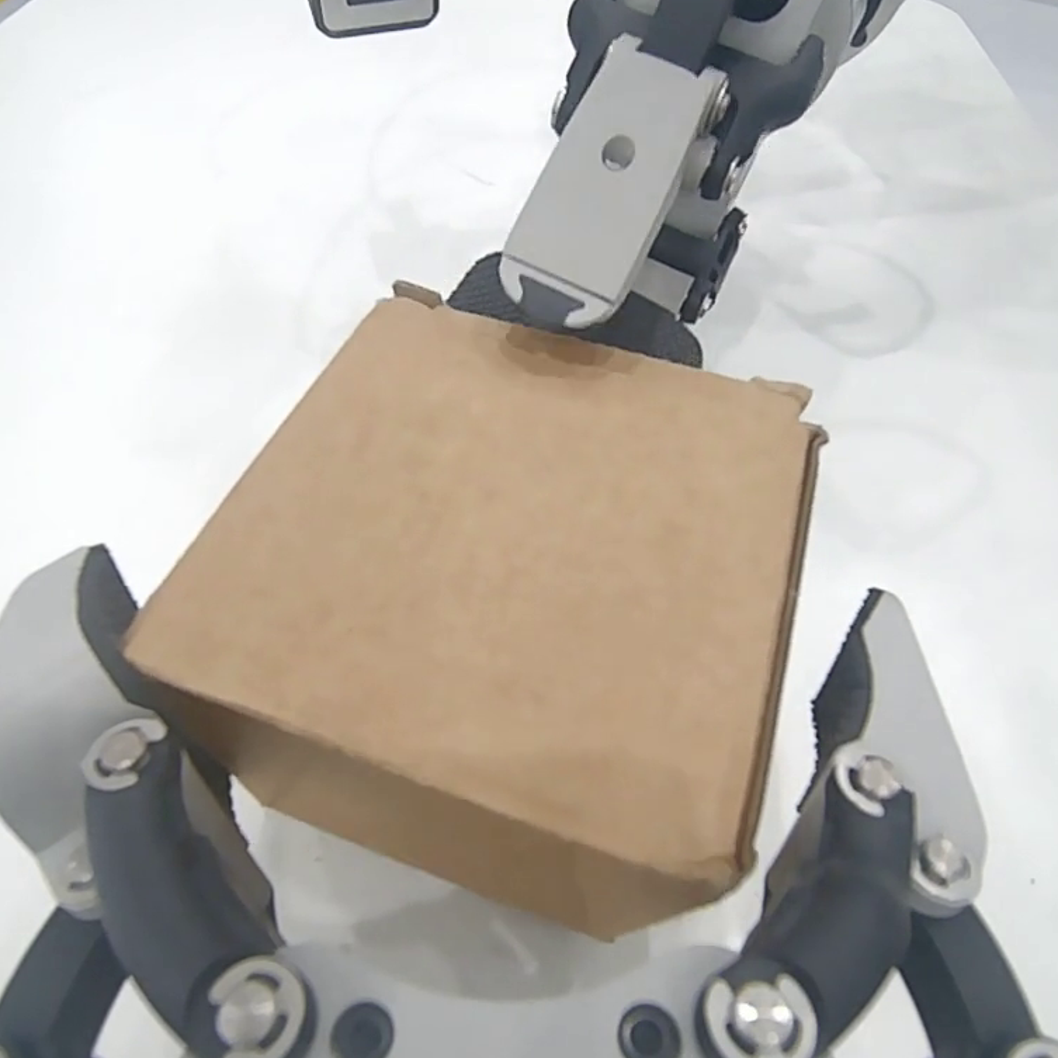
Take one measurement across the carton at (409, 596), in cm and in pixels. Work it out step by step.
True span ≈ 8.5 cm
Edge pixels: (189, 546), (780, 681)
Span in pixels = √((780 - 189)² + (681 - 546)²) = 606 px
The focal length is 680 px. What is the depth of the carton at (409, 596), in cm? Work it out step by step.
Depth = focal length · true span / span in pixels = 680 · 8.5 / 606 = 9.5 cm
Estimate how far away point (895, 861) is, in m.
0.072
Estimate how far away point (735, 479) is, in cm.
10.9
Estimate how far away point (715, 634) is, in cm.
9.4
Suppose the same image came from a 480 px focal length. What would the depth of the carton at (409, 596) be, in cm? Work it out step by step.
Depth = focal length · true span / span in pixels = 480 · 8.5 / 606 = 6.7 cm
